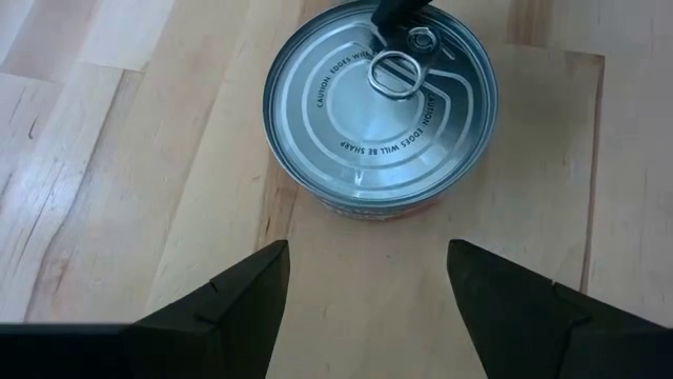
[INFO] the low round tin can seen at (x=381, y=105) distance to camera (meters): 0.121
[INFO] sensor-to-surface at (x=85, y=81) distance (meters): 0.180
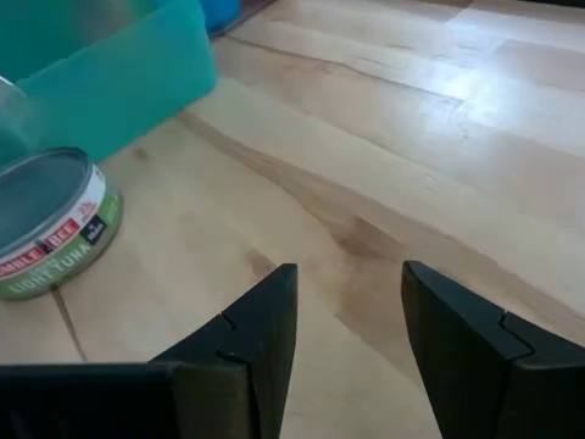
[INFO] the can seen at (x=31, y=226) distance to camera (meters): 0.196
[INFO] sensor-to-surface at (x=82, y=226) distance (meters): 0.208
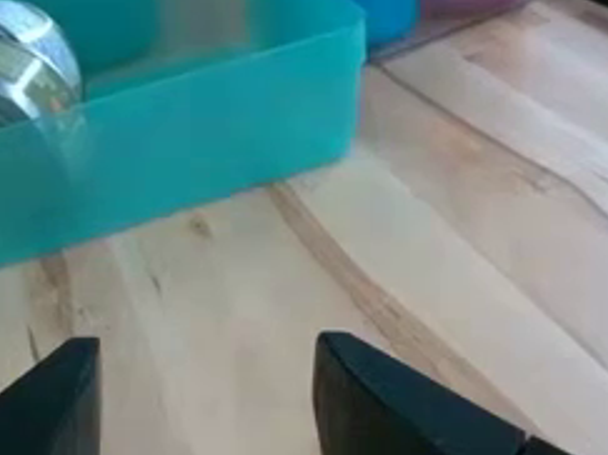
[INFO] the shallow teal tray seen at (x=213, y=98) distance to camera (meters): 0.347
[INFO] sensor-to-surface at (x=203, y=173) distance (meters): 0.371
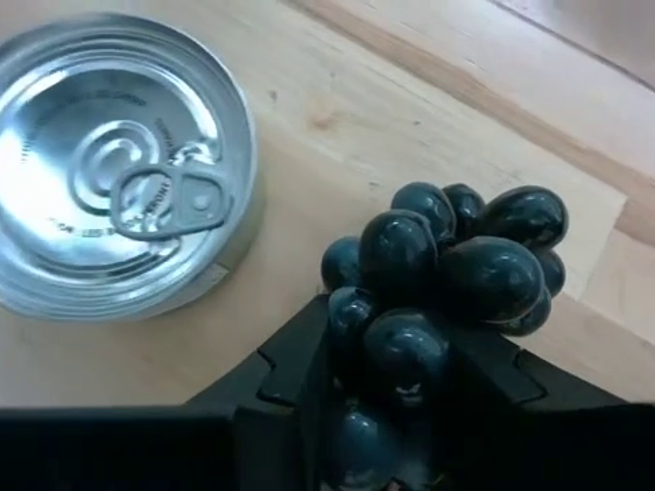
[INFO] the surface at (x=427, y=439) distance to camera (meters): 0.082
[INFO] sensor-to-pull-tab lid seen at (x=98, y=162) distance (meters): 0.123
